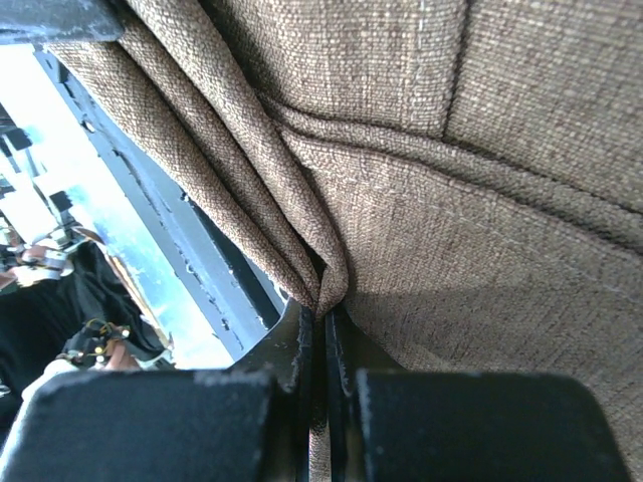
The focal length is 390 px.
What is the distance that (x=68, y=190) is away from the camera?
1.825ft

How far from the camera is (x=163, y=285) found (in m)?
0.403

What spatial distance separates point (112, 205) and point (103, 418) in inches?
15.72

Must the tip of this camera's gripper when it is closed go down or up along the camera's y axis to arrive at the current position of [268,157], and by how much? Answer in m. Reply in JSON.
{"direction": "up", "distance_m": 0.041}

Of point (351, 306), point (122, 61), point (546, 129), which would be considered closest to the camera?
point (546, 129)

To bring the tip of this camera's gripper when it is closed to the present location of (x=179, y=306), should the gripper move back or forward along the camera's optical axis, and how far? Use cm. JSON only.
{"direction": "forward", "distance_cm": 24.9}

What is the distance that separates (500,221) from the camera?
0.249ft

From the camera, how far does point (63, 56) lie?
3.80 inches

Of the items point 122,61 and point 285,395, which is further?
point 122,61

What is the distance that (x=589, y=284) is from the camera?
72 mm

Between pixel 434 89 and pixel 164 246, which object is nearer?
pixel 434 89

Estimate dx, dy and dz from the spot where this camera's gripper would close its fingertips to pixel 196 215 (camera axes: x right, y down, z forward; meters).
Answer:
(-0.072, -0.037, 0.076)

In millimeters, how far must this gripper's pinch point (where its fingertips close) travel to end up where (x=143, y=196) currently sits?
186

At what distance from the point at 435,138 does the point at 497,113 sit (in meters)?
0.013

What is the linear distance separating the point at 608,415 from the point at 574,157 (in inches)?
2.36

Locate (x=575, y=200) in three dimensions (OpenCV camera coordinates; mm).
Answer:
(43, -8, 67)

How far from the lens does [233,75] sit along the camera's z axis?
8.9 centimetres

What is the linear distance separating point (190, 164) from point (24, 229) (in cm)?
97.1

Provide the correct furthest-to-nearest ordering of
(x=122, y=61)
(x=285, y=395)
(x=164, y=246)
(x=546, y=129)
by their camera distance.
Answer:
(x=164, y=246), (x=122, y=61), (x=546, y=129), (x=285, y=395)

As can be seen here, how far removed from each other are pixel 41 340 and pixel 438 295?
920mm

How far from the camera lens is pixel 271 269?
11.4 centimetres

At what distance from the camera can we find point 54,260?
35.66 inches

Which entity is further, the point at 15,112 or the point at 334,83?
the point at 15,112

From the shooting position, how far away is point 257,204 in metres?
0.108

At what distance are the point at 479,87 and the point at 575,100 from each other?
16 millimetres

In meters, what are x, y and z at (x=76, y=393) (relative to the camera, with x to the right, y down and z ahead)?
(-0.021, 0.013, 0.033)

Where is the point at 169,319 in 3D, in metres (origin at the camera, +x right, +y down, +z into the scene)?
(-0.198, 0.094, 0.497)
